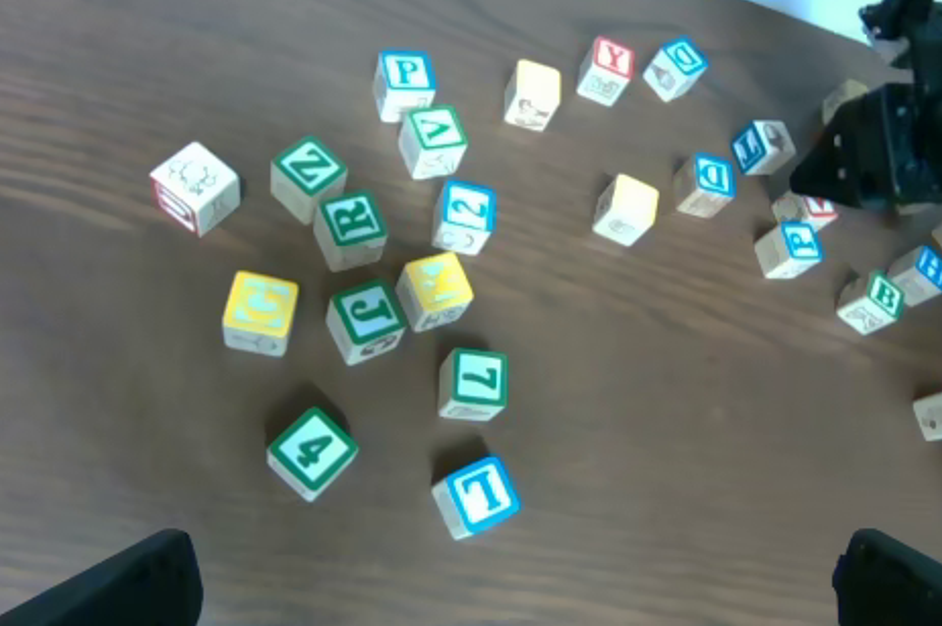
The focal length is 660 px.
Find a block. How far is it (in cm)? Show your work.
Location: (194, 181)
Opposite edges: (169, 215), (221, 163)
Apparent size = √((221 − 169)² + (215 − 163)²) = 74 px
Real size ≈ 4.0 cm
Depth = focal length × real size ÷ apparent size = 660 × 4.0 ÷ 74 = 35.7 cm
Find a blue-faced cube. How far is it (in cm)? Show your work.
Location: (464, 206)
Opposite edges: (435, 210), (492, 225)
Apparent size = √((492 − 435)² + (225 − 210)²) = 59 px
Real size ≈ 3.4 cm
Depth = focal length × real size ÷ apparent size = 660 × 3.4 ÷ 59 = 38.0 cm
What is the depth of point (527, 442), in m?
0.377
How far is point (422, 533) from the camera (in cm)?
34.0
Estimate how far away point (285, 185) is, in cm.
36.1
